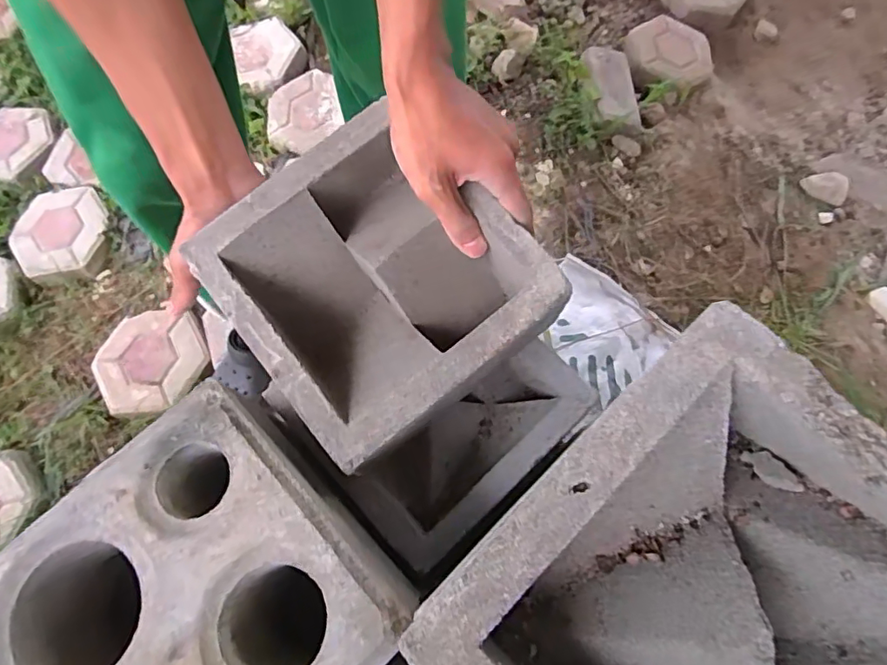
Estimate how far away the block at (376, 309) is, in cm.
40.6
